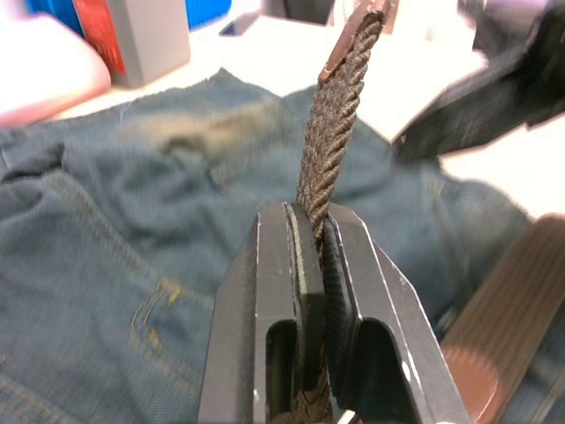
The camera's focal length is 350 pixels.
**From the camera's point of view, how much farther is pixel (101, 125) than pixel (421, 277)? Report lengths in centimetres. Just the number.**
14.6

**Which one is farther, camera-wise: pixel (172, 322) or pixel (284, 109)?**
pixel (284, 109)

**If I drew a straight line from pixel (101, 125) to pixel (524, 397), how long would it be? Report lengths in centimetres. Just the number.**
39.5

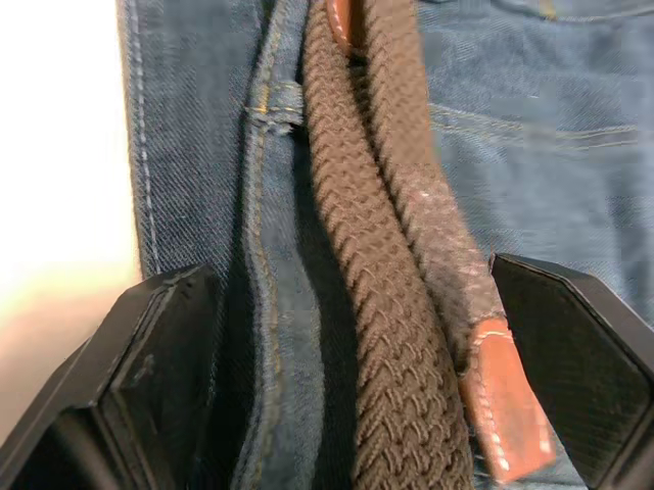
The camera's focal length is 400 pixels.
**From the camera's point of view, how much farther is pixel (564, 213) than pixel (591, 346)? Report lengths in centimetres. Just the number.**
9.1

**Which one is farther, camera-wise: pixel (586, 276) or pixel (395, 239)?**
pixel (395, 239)

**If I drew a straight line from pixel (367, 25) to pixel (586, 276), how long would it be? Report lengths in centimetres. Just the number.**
9.2

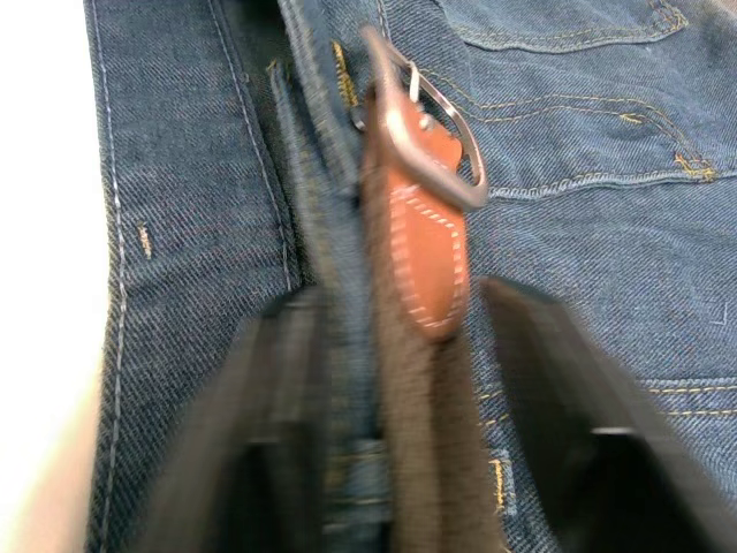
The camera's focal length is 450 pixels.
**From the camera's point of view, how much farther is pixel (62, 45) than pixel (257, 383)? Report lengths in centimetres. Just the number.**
7.6

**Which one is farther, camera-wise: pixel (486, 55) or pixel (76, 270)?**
pixel (486, 55)

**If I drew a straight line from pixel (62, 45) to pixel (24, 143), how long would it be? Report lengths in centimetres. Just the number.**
4.0

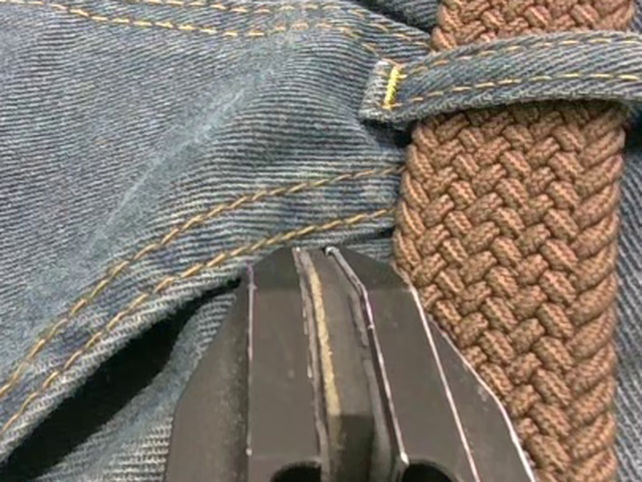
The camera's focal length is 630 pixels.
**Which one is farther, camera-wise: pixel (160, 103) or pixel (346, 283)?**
pixel (160, 103)

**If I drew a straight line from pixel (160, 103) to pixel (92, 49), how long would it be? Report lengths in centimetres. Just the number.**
1.9

